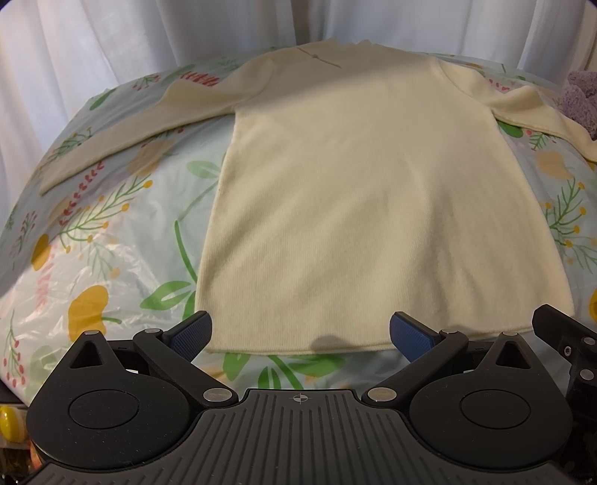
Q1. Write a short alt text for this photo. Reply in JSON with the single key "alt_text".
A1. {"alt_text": "A cream long-sleeved top spread out on a plant-patterned cover, with black gripper parts in the foreground"}

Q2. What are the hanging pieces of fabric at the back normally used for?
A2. They are normally used to cover a window and soften or block the light.

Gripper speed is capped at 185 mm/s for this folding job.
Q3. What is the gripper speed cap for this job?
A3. 185 mm/s

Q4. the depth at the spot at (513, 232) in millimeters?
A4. 236 mm.

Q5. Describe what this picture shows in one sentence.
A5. A cream long-sleeved top lies spread out on a shiny cover printed with leaves and plants, with white curtains behind it and black robotic gripper parts in front.

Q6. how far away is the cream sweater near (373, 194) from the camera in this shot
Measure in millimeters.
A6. 272 mm.

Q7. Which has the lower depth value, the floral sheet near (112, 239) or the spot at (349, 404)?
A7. The spot at (349, 404).

